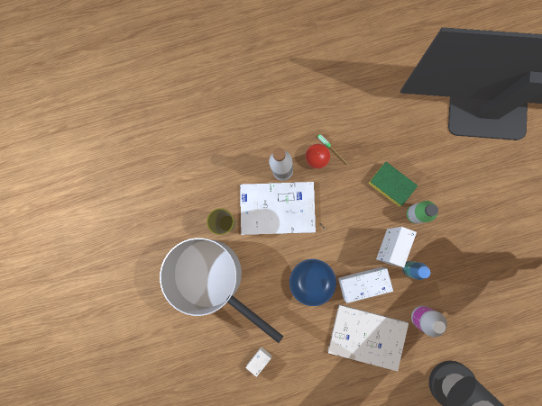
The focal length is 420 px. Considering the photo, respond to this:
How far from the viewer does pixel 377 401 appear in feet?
3.75

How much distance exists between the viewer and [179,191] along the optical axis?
1.24 m

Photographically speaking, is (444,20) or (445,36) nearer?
(445,36)

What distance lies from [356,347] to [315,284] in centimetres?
20.4

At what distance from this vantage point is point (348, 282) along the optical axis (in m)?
1.10

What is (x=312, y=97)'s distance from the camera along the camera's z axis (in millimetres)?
1239

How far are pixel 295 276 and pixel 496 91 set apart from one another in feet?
2.35

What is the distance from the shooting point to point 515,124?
3.874 ft

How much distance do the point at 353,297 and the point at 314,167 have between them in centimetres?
37.1

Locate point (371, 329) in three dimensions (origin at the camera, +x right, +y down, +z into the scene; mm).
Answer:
(275, 350, 1144)

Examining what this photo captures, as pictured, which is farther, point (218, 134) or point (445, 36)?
point (218, 134)

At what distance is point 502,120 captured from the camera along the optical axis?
1184 millimetres

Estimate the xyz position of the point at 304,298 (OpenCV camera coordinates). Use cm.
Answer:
(9.3, 26.7, 117.0)

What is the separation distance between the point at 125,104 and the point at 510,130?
112.4cm

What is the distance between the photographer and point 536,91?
966 mm

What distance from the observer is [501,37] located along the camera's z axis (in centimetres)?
79.9
